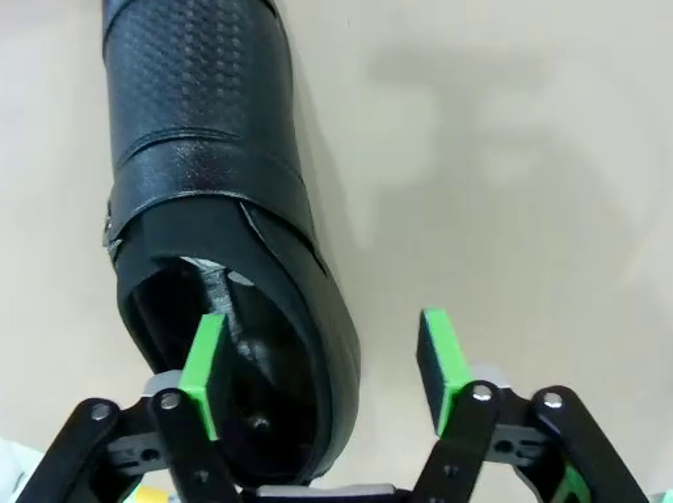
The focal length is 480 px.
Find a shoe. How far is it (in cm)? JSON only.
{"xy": [211, 235], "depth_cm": 13.5}
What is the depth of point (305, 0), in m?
0.208
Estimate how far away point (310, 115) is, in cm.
21.8
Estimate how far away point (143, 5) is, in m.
0.172
